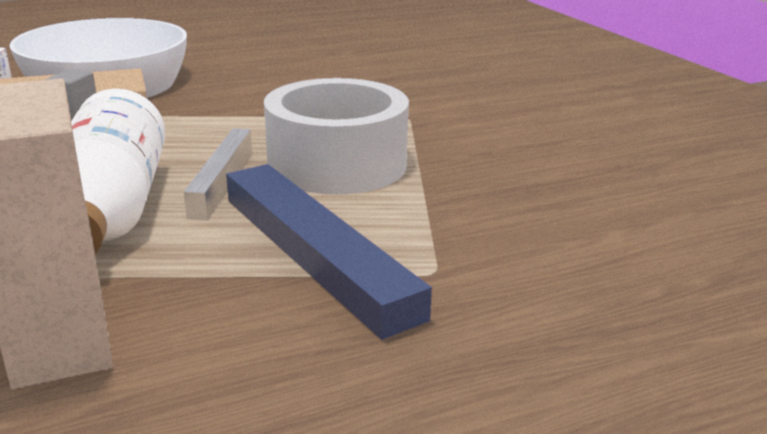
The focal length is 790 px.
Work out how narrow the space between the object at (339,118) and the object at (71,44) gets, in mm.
158 mm
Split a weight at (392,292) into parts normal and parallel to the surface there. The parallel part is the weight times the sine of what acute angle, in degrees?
0 deg
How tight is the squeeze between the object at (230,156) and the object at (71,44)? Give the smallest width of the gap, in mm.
140 mm
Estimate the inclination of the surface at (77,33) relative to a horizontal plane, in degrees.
76 deg
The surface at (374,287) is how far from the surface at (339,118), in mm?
233 mm
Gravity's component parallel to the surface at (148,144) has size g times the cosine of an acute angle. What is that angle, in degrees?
22 deg
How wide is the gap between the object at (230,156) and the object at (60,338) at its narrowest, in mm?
85 mm
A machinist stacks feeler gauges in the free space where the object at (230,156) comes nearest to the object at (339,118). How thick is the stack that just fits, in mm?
16 mm
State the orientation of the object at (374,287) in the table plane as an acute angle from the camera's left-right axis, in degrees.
56 deg
